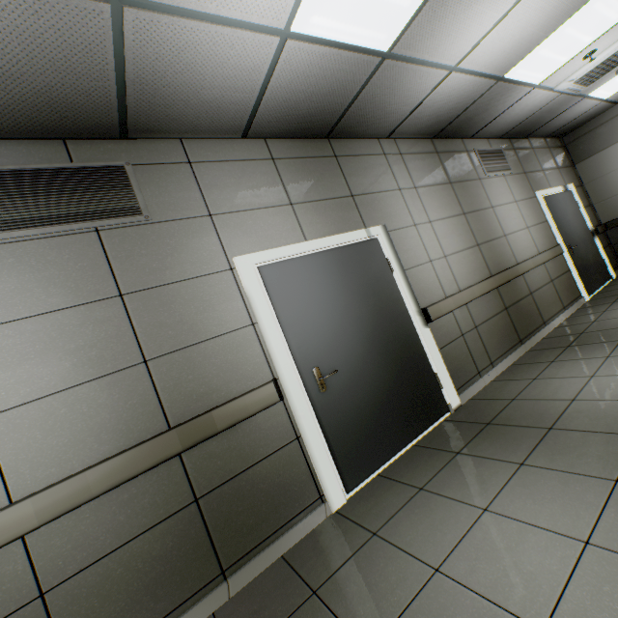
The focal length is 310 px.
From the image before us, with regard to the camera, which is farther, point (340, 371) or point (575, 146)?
point (575, 146)

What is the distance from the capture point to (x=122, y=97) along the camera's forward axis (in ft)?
6.75

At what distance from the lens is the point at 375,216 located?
139 inches

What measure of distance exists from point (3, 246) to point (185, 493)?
192 centimetres

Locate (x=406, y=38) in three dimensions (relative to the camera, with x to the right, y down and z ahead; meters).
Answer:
(0.78, -2.18, 2.49)

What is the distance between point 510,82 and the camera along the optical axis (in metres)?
3.82

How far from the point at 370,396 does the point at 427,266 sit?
1801 millimetres

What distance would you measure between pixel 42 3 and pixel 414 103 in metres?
3.25

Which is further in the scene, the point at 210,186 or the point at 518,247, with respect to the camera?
the point at 518,247

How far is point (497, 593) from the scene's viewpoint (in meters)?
1.39

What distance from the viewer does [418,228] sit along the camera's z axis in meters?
3.85

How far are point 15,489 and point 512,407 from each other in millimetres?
3744

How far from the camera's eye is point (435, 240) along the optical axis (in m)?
3.95

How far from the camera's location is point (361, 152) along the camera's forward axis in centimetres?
369

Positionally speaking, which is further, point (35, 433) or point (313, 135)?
point (313, 135)

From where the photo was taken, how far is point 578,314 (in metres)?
5.00

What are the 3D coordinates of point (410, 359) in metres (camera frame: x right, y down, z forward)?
(1.07, 0.53, 3.23)

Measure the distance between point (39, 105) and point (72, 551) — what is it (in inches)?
103

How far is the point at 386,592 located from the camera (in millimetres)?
1600

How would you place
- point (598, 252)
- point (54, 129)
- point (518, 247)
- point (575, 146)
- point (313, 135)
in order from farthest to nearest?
point (575, 146), point (598, 252), point (518, 247), point (313, 135), point (54, 129)

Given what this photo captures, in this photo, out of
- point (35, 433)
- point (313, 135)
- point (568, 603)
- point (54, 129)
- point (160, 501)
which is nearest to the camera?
point (568, 603)

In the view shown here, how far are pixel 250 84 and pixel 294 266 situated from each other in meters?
1.44

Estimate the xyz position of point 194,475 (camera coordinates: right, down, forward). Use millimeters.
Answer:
(-768, 1118, 2074)
